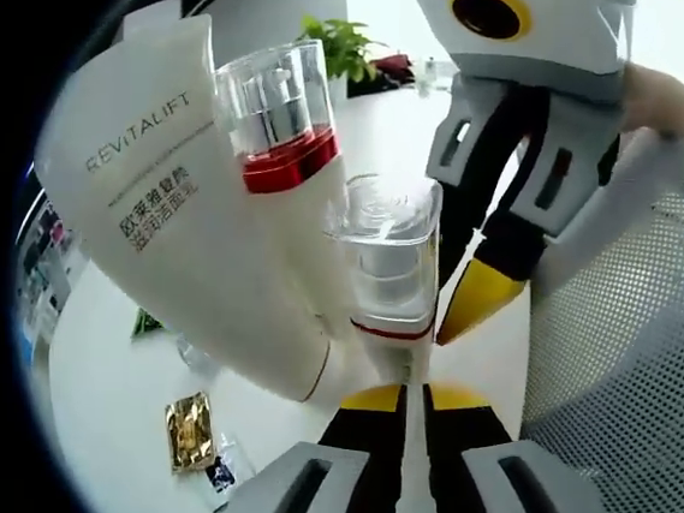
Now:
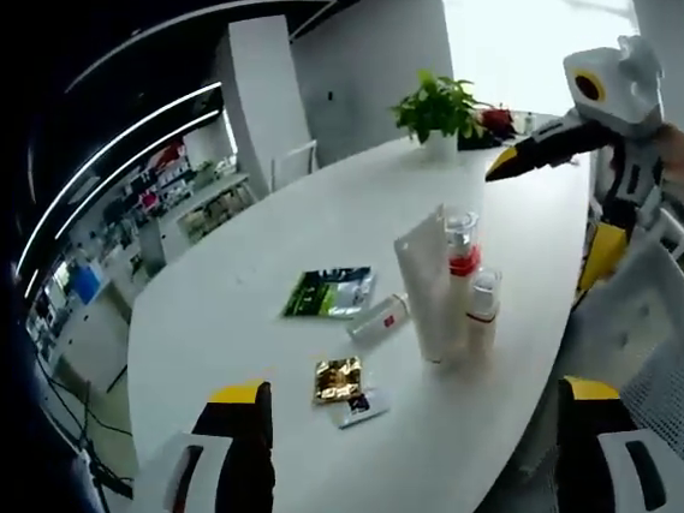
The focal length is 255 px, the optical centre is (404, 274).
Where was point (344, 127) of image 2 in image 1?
hidden
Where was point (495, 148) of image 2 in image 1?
[392, 91]
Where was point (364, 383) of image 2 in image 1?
[219, 438]
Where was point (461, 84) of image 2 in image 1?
[353, 26]
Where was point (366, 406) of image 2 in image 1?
[230, 478]
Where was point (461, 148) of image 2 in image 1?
[350, 94]
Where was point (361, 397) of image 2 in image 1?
[219, 462]
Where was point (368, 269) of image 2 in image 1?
hidden
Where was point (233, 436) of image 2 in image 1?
on the gripper
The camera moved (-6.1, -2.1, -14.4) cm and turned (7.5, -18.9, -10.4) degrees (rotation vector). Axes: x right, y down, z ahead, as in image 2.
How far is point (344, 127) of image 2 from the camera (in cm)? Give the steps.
In image 1: hidden, so can't triangulate
Depth ≈ 260.8 cm
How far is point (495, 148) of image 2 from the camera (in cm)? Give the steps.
In image 1: (392, 91)
Lens distortion: too large to triangulate
Depth ≈ 102.5 cm
